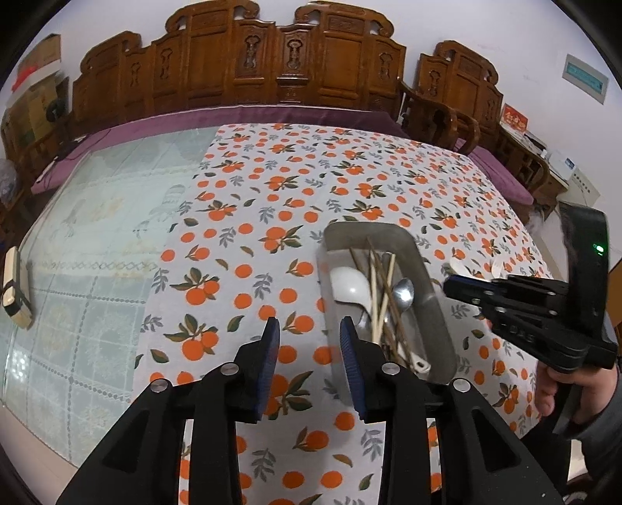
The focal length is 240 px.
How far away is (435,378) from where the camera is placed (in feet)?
0.730

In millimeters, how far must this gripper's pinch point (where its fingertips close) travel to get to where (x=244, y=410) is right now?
69

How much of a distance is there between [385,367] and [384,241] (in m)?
0.262

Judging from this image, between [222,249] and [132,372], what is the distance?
0.203 meters

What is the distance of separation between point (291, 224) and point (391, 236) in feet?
0.478

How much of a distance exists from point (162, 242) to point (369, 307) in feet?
1.005

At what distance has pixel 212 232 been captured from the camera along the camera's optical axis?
327mm

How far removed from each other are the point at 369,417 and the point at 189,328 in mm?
237

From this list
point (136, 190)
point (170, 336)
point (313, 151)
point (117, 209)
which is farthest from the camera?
point (313, 151)

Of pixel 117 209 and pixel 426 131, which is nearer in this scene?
pixel 117 209

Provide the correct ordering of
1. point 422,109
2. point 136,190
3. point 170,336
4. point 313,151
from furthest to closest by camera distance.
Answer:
point 422,109, point 313,151, point 136,190, point 170,336

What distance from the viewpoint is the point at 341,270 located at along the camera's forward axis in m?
0.288

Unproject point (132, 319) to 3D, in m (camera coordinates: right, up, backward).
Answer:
(-0.228, -0.070, -0.238)

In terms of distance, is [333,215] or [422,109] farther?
[422,109]

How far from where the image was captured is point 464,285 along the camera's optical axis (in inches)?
7.10

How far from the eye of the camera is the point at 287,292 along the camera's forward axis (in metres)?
0.286

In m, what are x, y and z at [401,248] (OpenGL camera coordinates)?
(0.126, 0.022, -0.314)

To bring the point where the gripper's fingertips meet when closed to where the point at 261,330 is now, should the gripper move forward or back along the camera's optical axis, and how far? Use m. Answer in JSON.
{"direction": "forward", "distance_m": 0.123}

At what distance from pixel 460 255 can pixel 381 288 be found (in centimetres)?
19.2

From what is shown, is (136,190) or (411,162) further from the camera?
(411,162)

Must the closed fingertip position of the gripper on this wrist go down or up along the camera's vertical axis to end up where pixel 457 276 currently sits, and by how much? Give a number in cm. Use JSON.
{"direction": "up", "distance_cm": 2.3}

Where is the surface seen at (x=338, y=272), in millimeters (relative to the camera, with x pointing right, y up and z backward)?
(33, -9, -286)

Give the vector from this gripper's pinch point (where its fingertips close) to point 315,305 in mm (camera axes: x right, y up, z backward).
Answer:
(6, -13, -149)

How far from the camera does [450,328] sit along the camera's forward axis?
0.911 ft

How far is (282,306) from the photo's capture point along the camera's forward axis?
0.899 ft

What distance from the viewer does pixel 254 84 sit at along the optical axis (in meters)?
0.942

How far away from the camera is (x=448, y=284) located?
19.5 centimetres
